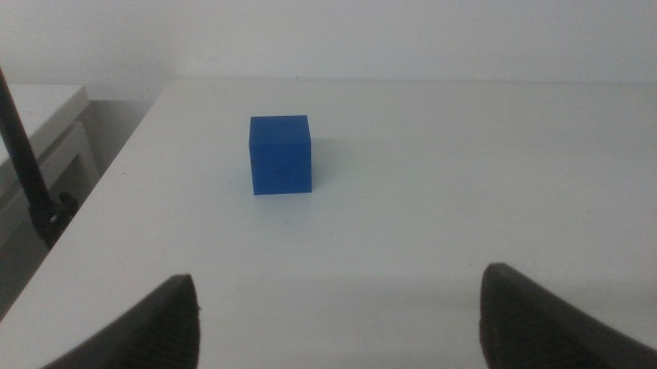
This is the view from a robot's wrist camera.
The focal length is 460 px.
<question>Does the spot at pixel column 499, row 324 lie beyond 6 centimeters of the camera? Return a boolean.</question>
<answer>True</answer>
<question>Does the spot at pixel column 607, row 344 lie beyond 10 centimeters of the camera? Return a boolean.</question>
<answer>False</answer>
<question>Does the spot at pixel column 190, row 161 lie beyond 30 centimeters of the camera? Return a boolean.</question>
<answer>True</answer>
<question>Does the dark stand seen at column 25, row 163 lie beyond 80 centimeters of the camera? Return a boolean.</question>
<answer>False</answer>
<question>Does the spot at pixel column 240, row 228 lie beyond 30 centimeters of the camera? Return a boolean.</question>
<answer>True</answer>
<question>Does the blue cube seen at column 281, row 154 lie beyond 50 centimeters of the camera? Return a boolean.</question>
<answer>False</answer>
